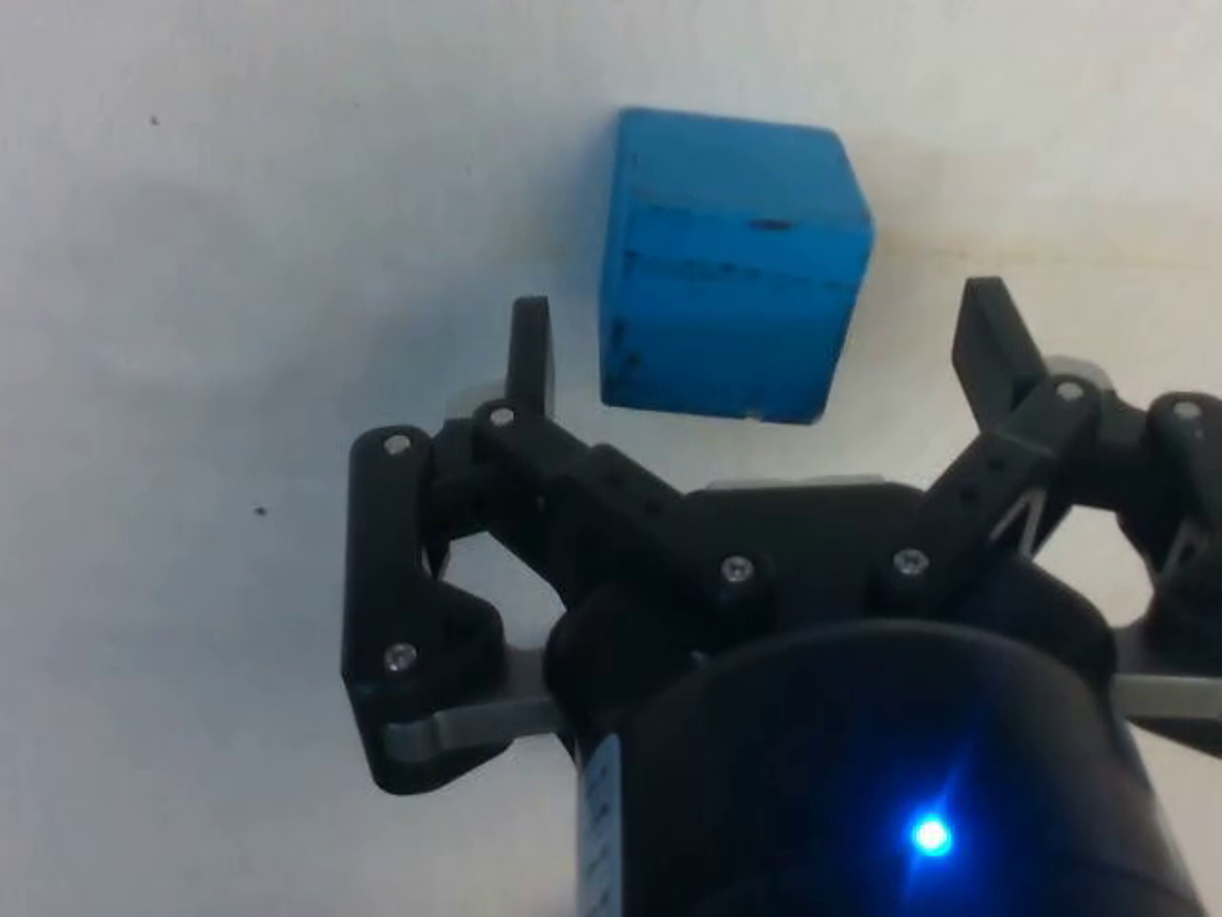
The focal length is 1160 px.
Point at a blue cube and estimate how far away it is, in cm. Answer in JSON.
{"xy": [739, 234], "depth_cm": 22.7}
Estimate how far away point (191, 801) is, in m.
0.415
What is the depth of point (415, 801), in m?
0.416
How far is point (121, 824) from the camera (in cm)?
42.3
